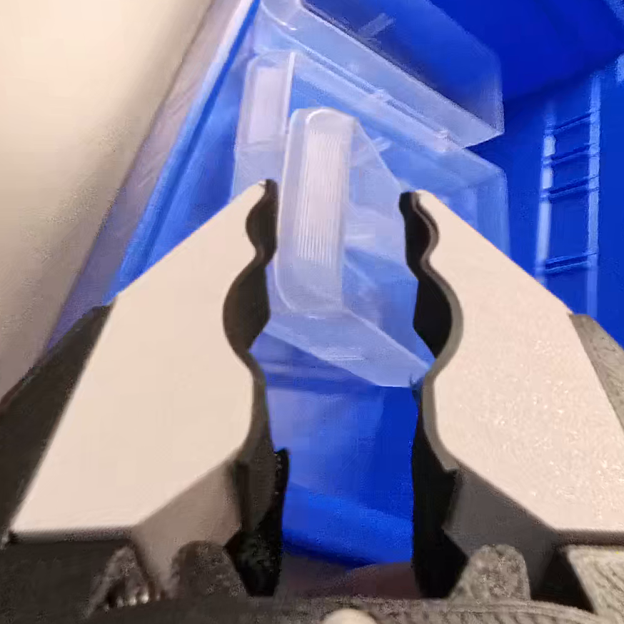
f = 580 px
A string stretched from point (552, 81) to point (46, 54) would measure 11.1 inches.
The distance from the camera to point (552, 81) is 13.1 inches.
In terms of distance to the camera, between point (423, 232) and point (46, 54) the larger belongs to point (46, 54).
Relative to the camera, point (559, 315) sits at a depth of 3.7 inches.
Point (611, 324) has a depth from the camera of 9.8 inches.
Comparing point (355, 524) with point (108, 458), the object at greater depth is point (355, 524).
